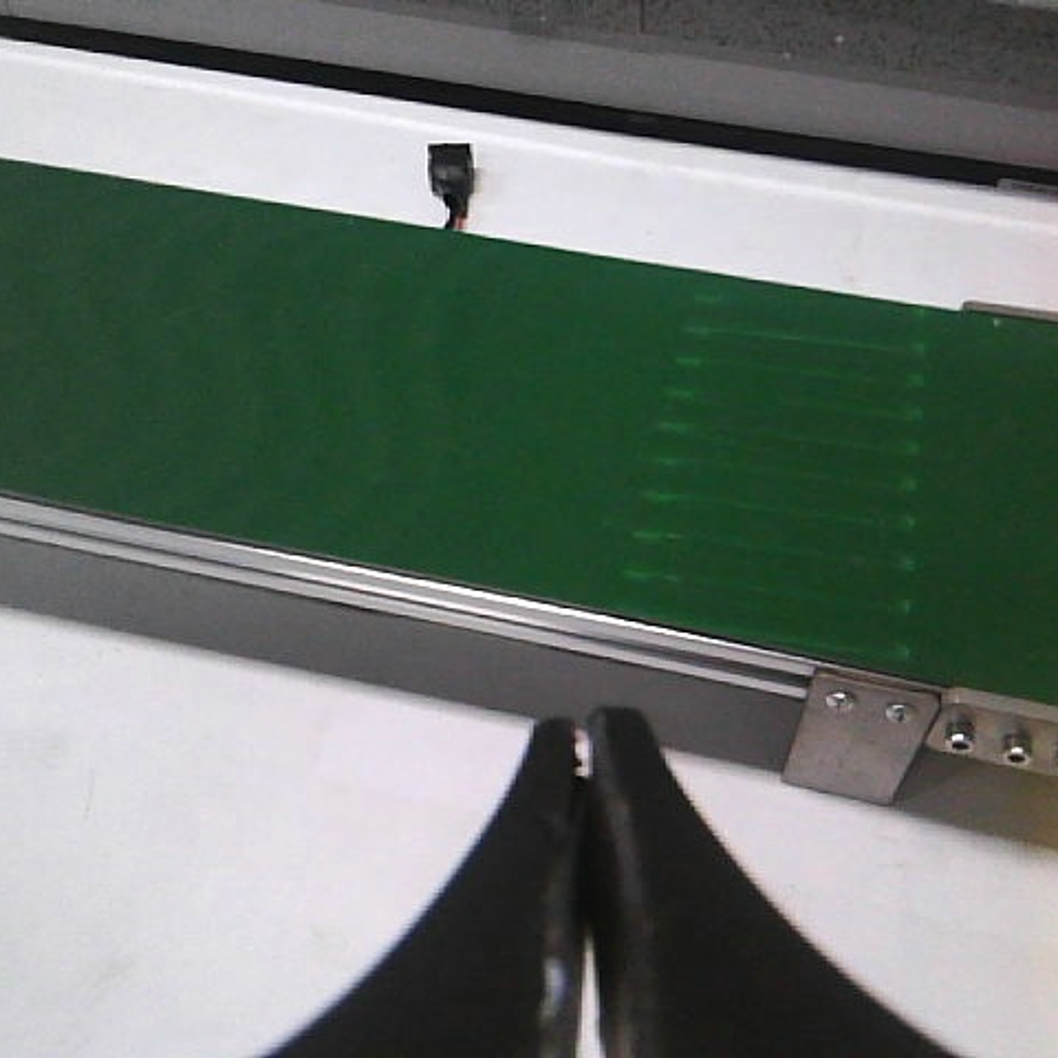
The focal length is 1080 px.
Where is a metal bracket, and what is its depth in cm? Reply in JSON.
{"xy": [862, 732], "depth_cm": 30.3}
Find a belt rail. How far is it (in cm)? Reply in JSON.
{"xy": [327, 583], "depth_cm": 31.7}
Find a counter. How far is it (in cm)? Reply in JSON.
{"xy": [212, 796], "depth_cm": 34.1}
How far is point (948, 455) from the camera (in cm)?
33.3
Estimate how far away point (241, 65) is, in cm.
59.1
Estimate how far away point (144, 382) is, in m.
0.35
